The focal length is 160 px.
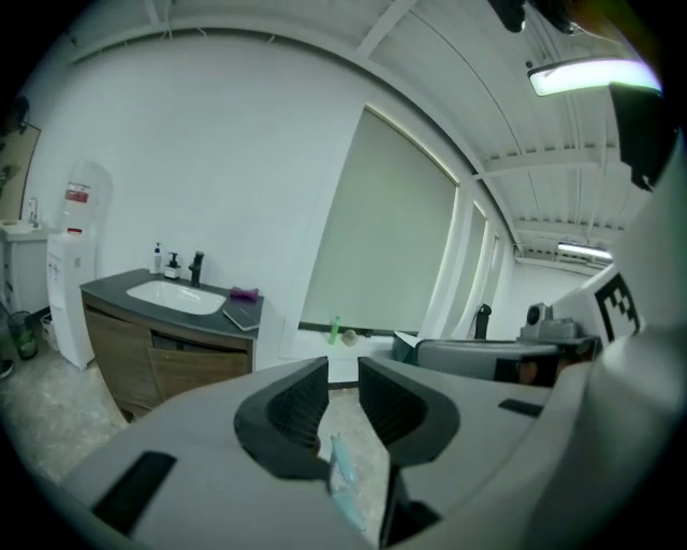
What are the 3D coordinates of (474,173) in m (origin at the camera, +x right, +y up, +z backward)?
(1.805, 1.418, -1.598)

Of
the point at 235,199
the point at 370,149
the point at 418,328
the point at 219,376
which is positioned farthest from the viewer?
the point at 418,328

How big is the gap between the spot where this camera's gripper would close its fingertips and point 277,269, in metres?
0.947

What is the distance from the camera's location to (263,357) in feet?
3.325

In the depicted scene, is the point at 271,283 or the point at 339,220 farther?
the point at 339,220

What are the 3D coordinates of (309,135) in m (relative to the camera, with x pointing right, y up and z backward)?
(-0.213, 0.943, -0.860)

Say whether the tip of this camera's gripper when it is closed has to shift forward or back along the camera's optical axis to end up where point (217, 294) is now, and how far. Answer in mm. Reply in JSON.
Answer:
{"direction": "forward", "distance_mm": 621}

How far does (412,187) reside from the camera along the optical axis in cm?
142.9

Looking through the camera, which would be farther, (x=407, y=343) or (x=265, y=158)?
(x=407, y=343)

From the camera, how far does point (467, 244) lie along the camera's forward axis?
6.410 ft

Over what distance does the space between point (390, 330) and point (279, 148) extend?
1874 millimetres

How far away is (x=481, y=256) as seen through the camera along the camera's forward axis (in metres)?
2.191

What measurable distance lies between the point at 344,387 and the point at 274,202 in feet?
5.266

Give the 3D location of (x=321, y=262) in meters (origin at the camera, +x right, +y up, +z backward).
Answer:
(-0.155, 0.115, -1.215)

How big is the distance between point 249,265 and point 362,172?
1.115 metres

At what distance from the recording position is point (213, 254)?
2.591 ft

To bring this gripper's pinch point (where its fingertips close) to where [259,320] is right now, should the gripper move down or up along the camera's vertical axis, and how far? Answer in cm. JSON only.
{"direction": "down", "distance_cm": 12.7}

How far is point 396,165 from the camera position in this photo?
4.278 feet

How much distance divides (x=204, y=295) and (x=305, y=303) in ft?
2.319

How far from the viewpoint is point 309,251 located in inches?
40.25

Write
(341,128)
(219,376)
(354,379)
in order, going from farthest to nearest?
(354,379) > (341,128) > (219,376)

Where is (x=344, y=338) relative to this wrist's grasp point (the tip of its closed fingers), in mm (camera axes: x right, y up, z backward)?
(12, -497, -1292)

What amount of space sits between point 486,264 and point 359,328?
2.366 metres

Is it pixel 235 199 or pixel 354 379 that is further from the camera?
pixel 354 379

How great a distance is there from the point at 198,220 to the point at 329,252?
35.19 inches

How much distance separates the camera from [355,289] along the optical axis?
1.388m

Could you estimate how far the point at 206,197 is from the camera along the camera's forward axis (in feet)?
2.332
